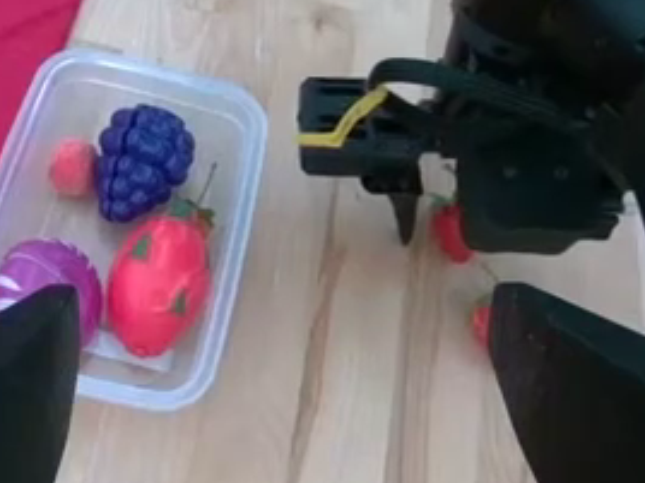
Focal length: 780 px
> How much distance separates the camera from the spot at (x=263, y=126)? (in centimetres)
Roughly 39.5 centimetres.
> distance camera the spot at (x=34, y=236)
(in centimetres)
Roughly 39.3 centimetres.
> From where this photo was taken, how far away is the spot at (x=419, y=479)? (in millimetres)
Roughly 399 millimetres.
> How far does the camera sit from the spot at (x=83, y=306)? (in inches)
Roughly 13.7 inches.
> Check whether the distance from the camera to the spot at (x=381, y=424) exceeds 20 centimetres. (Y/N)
Y.
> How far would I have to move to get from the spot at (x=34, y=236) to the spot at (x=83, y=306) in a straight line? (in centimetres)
Roughly 6.9 centimetres.
